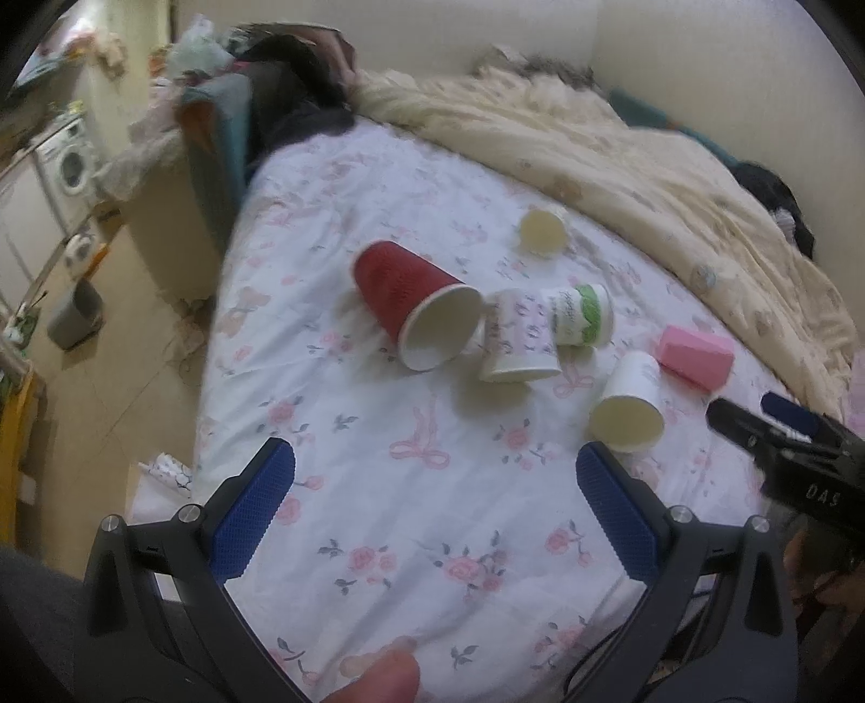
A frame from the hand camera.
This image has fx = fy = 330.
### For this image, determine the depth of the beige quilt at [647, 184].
around 54.4 centimeters

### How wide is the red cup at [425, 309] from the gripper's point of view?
around 7.3 centimeters

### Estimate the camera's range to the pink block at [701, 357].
around 30.3 centimeters

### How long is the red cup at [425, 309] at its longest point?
around 12.9 centimeters

